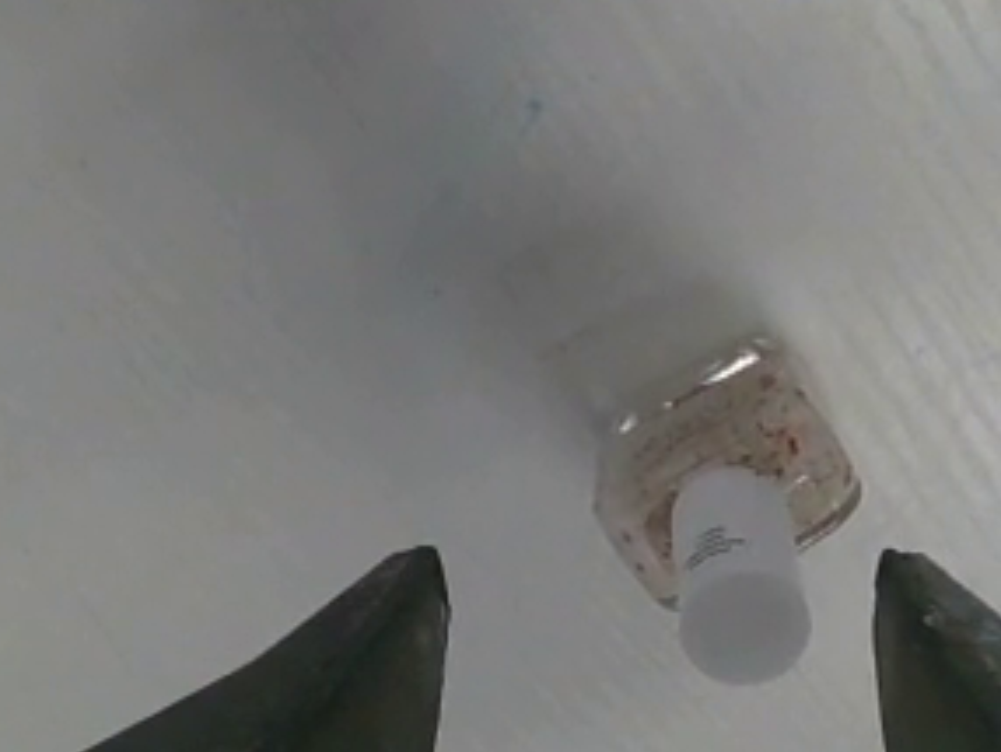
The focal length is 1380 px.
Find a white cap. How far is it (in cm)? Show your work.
Location: (747, 624)
Endpoints: (679, 581), (798, 571)
Size in the image = √((798 − 679)² + (581 − 571)²) = 119 px
Real size ≈ 1.4 cm
Depth = focal length × real size / size in the image = 1380 × 1.4 / 119 = 16.2 cm
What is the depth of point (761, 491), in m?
0.19
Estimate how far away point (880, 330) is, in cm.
21.5
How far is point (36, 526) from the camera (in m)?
0.23
